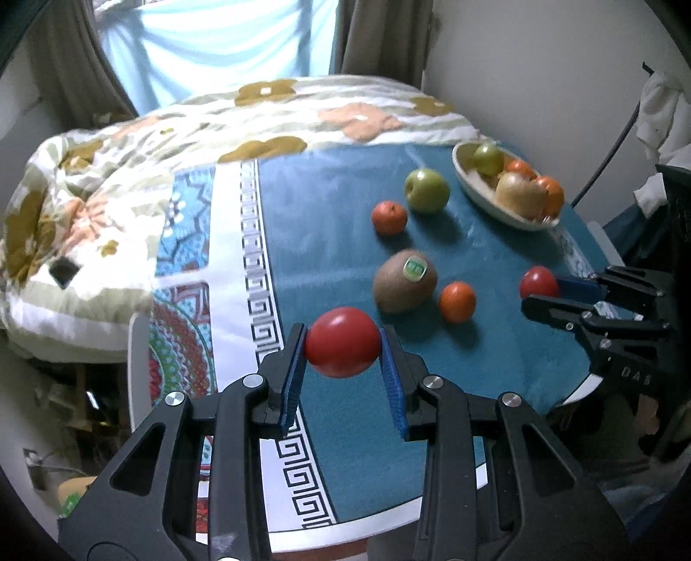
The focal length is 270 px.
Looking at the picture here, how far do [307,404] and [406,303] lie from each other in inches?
4.49

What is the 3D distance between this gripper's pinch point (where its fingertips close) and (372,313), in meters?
0.104

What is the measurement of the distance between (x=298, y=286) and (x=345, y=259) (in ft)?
0.178

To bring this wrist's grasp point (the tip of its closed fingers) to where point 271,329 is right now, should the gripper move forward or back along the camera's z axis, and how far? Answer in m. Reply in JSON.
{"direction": "forward", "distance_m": 0.084}

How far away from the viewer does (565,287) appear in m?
0.140

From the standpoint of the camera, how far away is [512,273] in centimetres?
26.7

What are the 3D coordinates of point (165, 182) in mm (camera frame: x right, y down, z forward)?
(-504, -229, 605)

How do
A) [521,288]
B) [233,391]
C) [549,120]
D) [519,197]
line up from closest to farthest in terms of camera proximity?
1. [233,391]
2. [521,288]
3. [519,197]
4. [549,120]

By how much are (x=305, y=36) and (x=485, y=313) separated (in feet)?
5.203

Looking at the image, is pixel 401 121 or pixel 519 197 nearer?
pixel 519 197

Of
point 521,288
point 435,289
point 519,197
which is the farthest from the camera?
point 519,197

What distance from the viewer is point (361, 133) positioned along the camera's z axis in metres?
0.761

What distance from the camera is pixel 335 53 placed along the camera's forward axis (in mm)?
1136

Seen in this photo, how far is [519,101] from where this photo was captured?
2.457ft

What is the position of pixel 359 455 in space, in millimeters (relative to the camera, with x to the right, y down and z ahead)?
(11, 144, 160)

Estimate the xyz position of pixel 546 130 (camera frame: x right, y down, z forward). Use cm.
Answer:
(76.6, -50.3, 69.3)

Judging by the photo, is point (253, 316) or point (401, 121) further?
point (401, 121)

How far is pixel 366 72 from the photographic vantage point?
1.213 m

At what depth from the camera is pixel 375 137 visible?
766mm

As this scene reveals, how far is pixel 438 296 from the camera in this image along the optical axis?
245 millimetres

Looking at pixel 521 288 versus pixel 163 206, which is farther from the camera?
pixel 163 206

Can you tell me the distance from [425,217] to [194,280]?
266 mm

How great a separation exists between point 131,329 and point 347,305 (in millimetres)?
191

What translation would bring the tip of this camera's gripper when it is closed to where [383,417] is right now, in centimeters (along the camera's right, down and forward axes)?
(3.1, 8.4, 4.9)

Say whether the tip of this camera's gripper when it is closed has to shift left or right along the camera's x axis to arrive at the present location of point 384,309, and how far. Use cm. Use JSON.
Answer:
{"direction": "right", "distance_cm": 3.4}

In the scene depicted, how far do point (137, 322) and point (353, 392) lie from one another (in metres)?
0.189

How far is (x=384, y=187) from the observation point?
33.1 centimetres
